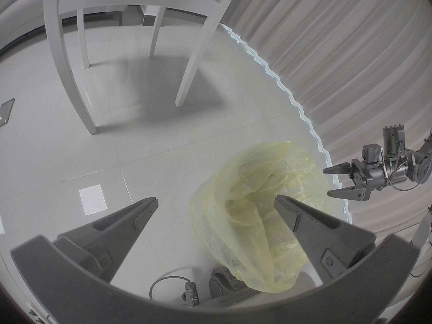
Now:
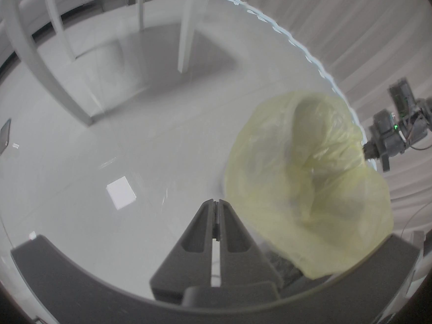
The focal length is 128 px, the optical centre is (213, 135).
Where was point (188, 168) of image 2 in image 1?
[170, 186]
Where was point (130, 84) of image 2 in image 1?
[133, 107]
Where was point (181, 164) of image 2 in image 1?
[165, 182]
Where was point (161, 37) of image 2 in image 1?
[165, 69]
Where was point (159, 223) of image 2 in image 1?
hidden
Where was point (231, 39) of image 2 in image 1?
[225, 80]
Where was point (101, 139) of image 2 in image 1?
[102, 149]
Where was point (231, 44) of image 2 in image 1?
[223, 85]
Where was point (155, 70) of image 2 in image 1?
[156, 99]
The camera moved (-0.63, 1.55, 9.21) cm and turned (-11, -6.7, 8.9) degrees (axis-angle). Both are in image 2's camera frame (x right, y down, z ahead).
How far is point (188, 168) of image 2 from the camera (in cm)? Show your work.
Match in image 1: (170, 186)
Lens distortion: small
With the camera's turn undone = (170, 186) rotated by (11, 6.7, -8.9) degrees = (194, 163)
Shift in x = 194 - 188 = 6 px, too small to triangulate
Depth: about 30.2 cm
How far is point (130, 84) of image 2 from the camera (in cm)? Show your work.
Match in image 1: (133, 107)
Lens distortion: too large to triangulate
Depth: about 33.6 cm
